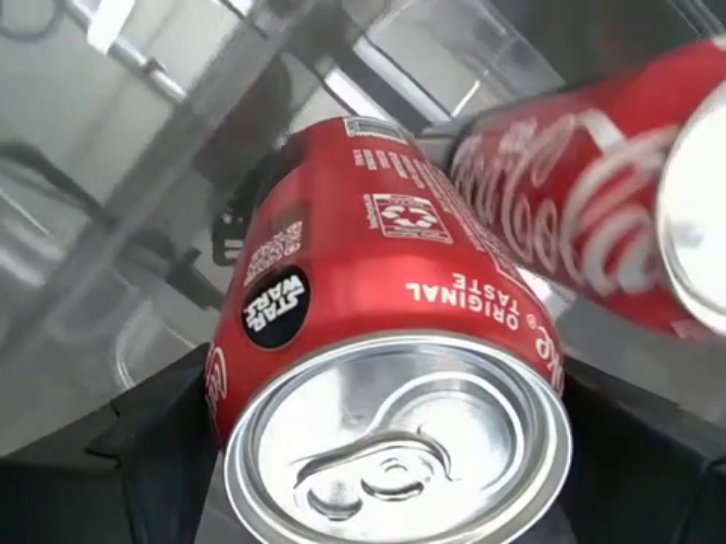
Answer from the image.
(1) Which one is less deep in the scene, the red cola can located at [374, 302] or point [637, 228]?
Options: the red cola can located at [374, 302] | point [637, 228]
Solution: the red cola can located at [374, 302]
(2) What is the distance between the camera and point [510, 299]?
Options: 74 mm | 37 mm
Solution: 74 mm
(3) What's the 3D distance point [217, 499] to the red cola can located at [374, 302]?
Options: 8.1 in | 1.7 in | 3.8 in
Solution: 8.1 in
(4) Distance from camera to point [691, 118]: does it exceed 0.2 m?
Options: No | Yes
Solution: No
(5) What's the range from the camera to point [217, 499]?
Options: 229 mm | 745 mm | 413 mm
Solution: 229 mm
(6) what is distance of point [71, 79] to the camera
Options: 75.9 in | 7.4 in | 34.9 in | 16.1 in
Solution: 7.4 in
